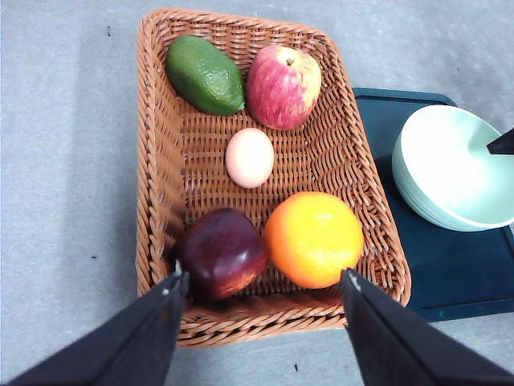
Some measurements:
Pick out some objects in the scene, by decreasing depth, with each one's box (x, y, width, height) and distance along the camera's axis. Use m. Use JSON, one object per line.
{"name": "light green bowl", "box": [392, 105, 122, 127], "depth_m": 0.413}
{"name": "dark blue tray", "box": [354, 88, 160, 233], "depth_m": 0.366}
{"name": "green avocado", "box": [165, 35, 79, 81], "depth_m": 0.323}
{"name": "brown wicker basket", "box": [136, 8, 274, 339], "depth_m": 0.322}
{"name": "red apple", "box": [247, 45, 74, 84], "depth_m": 0.319}
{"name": "egg", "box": [225, 128, 50, 61], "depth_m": 0.310}
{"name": "orange fruit", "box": [263, 191, 101, 98], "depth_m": 0.266}
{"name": "red apple", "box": [167, 208, 100, 92], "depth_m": 0.244}

